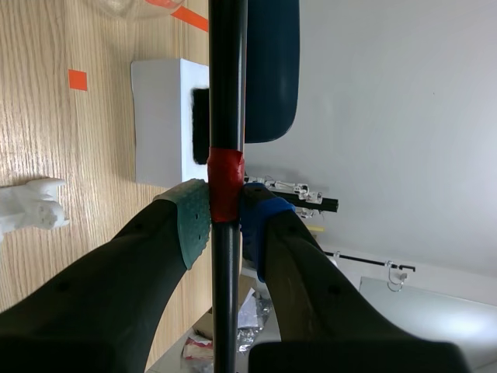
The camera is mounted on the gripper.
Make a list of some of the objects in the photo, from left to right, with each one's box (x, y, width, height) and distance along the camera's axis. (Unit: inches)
1. white plastic figurine: [0, 179, 69, 63]; 10.2 in
2. white box: [131, 59, 78, 129]; 14.1 in

